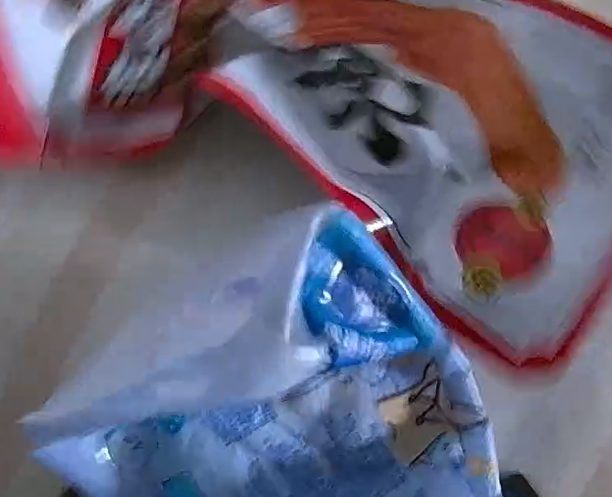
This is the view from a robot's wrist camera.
is the spot at pixel x=194, y=429 nearer to camera compared to the spot at pixel x=7, y=353
Reply YES or NO. YES
Is it the spot at pixel x=605, y=471 or the spot at pixel x=91, y=466 that's farther from the camera? Answer in a sentence. The spot at pixel x=605, y=471 sits farther back.
How much is the distance from the spot at pixel x=603, y=386 to the spot at pixel x=91, y=466? Answer in a sentence. It comes to 4.5 inches.
What's the distance to the spot at pixel x=554, y=405 from the camera position? Answer in a sentence. The camera is 4.2 inches from the spot at pixel x=554, y=405.
how far between the spot at pixel x=194, y=429 and the spot at pixel x=605, y=471
Tell me briefly. Around 3.9 inches.
How far is the spot at pixel x=7, y=353 to the spot at pixel x=554, y=405? Tell me briefly. Straight line: 5.2 inches.
Give me the depth of the spot at pixel x=603, y=386. Tell me briefly. Roughly 4.2 inches from the viewpoint.
